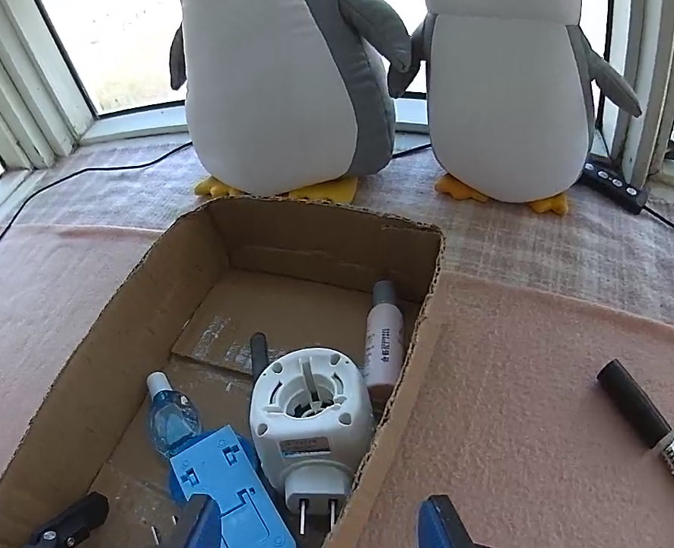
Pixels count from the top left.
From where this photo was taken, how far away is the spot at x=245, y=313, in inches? approximately 12 inches
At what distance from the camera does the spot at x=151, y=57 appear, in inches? approximately 20 inches
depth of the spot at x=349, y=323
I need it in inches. approximately 11 inches
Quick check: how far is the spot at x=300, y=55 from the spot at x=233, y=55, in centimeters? approximately 5 centimeters
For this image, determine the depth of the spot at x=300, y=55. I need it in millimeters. approximately 312 millimeters
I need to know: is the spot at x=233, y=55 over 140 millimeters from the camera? yes
